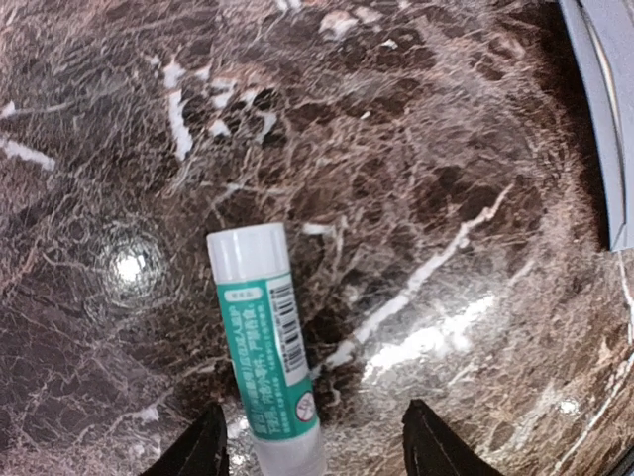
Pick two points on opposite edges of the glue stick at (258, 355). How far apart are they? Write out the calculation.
Real span ≈ 2.2 cm
Edges: (231, 360), (304, 347)
Apparent span = √((304 − 231)² + (360 − 347)²) = 74 px
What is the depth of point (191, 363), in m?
0.111
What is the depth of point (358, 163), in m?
0.118
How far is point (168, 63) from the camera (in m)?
0.108
